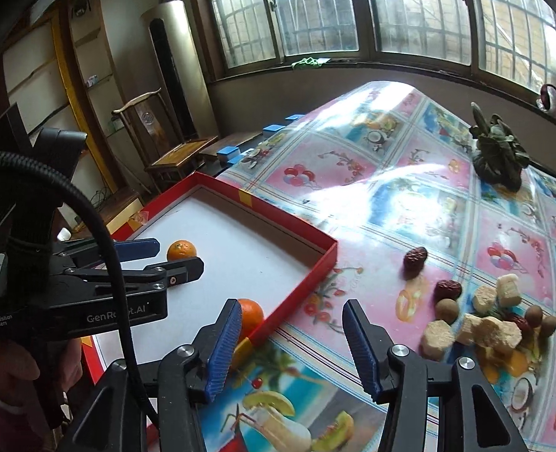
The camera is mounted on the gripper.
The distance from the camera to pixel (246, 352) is 0.16 m.
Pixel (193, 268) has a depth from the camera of 0.17 m.
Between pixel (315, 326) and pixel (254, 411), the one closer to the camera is pixel (254, 411).
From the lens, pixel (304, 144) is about 0.37 m away.
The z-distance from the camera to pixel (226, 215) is 0.30 m.
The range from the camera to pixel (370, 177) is 0.33 m.
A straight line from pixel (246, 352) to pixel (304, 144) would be 0.32 m long.
